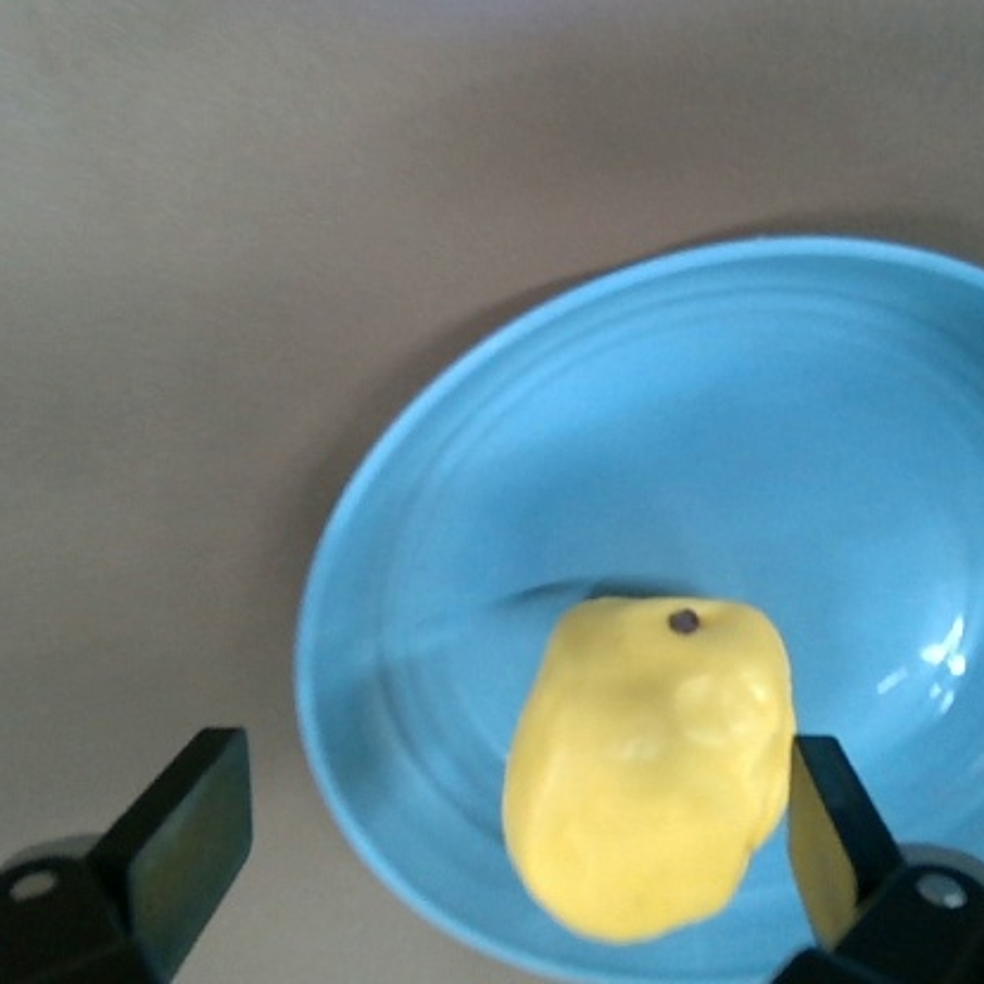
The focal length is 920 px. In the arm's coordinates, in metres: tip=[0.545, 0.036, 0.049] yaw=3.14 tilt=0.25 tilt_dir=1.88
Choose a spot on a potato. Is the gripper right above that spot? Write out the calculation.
Potato: at (652, 759)
Spot straight below the gripper: (520, 598)
Offset right in the picture ~ 0.023 m
Offset up in the picture ~ -0.010 m
Picture right, in the arm's axes = (cos(yaw), sin(yaw)) = (cos(3.14), sin(3.14)) = (-1.000, 0.002)
Picture up, in the arm's axes = (-sin(yaw), cos(yaw)) = (-0.002, -1.000)
Move = offset right * picture right + offset up * picture up = 0.023 * (-1.000, 0.002) + (-0.010) * (-0.002, -1.000) = (-0.023, 0.010) m
Target = tip + move = (0.545, 0.036) + (-0.023, 0.010) = (0.522, 0.046) m
Length of the move = sqrt((-0.023)**2 + 0.010**2) = 0.025 m
Lined up (within 0.02 m)? 0.025 >= 0.02, so no
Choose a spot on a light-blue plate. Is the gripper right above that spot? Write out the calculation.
Light-blue plate: at (963, 462)
Spot straight below the gripper: (520, 598)
Offset right in the picture ~ 0.102 m
Offset up in the picture ~ 0.029 m
Picture right, in the arm's axes = (cos(yaw), sin(yaw)) = (cos(3.14), sin(3.14)) = (-1.000, 0.002)
Picture up, in the arm's axes = (-sin(yaw), cos(yaw)) = (-0.002, -1.000)
Move = offset right * picture right + offset up * picture up = 0.102 * (-1.000, 0.002) + 0.029 * (-0.002, -1.000) = (-0.102, -0.029) m
Target = tip + move = (0.545, 0.036) + (-0.102, -0.029) = (0.443, 0.007) m
Length of the move = sqrt((-0.102)**2 + (-0.029)**2) = 0.106 m
Lined up (within 0.02 m)? 0.106 >= 0.02, so no
